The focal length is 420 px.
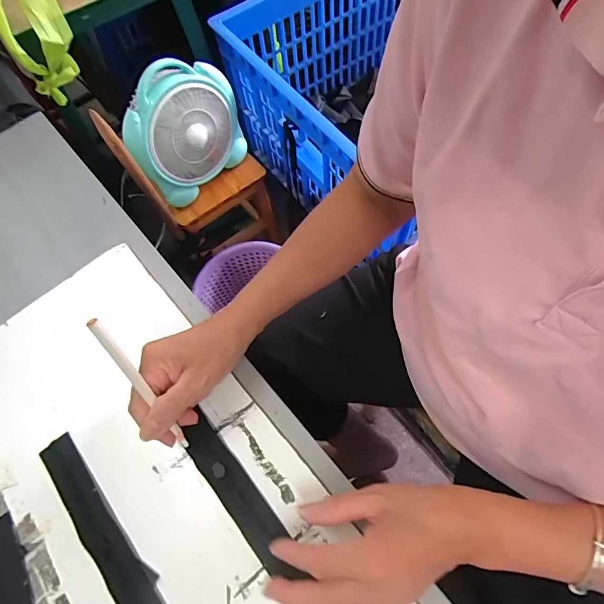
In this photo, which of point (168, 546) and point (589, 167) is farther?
point (168, 546)

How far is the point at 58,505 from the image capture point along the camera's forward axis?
370 millimetres

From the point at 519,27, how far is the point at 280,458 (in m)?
0.344

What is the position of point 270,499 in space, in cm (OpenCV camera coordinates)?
(-2.7, 17.0, 36.0)

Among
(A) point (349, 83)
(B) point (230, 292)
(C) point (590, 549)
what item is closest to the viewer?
(C) point (590, 549)

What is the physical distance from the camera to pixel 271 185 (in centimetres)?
117.1

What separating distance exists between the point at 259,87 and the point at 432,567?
91.0 cm

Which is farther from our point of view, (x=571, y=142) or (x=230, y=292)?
(x=230, y=292)

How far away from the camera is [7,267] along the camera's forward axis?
51.2 cm

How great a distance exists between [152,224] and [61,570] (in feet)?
3.360

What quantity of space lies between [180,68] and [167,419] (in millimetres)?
657

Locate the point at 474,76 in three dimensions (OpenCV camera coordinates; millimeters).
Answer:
(88, -115, 213)

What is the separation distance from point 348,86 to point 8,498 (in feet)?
4.085

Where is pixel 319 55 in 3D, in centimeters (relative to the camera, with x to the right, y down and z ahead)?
(4.5, -64.2, 109.0)

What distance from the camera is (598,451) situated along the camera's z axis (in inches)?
9.99

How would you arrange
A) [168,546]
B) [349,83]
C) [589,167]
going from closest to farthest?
1. [589,167]
2. [168,546]
3. [349,83]

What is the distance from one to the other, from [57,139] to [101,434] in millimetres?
445

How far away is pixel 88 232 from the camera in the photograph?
20.65 inches

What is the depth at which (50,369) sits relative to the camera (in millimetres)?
426

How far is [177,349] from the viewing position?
353 mm

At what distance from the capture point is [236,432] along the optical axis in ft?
1.264

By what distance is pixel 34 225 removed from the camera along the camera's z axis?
1.761 feet

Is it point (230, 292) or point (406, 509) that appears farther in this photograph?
point (230, 292)
